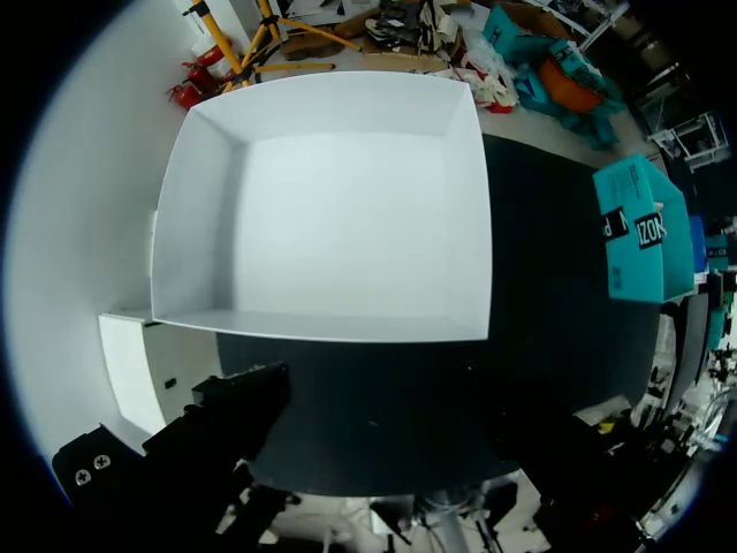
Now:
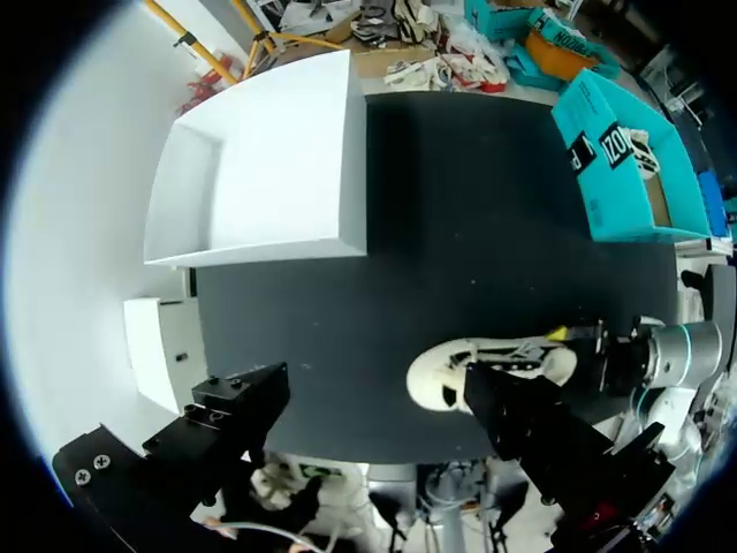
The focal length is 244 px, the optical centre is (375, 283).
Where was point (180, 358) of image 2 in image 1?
[169, 385]
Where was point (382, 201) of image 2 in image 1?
hidden
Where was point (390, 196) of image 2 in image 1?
hidden
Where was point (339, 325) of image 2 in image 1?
[411, 383]
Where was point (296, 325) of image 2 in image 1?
[362, 384]
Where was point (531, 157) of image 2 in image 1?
[577, 223]
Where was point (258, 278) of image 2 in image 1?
hidden
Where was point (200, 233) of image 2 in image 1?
[218, 257]
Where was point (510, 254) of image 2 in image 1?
[555, 313]
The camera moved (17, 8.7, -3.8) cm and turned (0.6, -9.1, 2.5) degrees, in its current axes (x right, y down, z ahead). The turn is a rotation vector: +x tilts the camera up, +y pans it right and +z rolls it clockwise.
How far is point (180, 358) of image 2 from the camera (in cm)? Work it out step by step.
In image 1: (169, 385)
Lens distortion: too large to triangulate
Depth by eye ≈ 70.3 cm
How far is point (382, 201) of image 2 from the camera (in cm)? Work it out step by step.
In image 1: hidden, so can't triangulate
Depth by eye ≈ 35.9 cm
